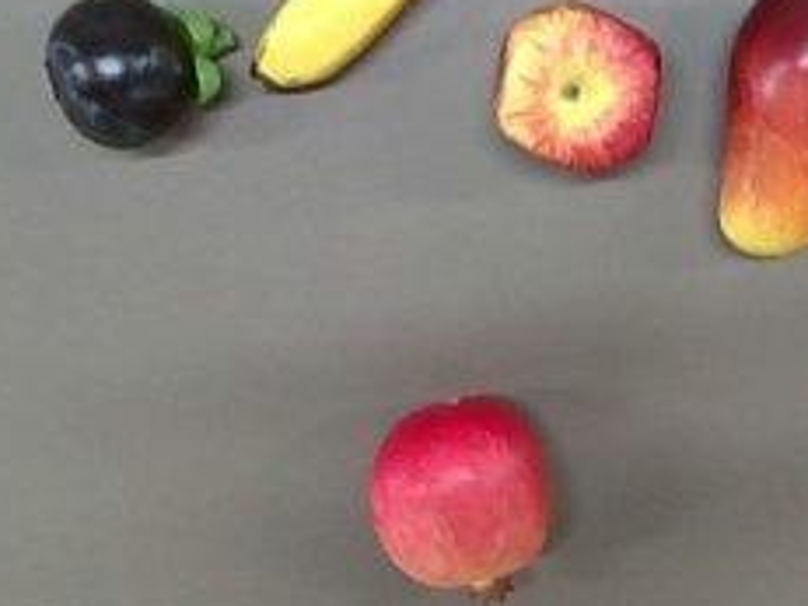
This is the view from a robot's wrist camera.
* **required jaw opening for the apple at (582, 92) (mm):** 62
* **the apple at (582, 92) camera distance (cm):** 52.1
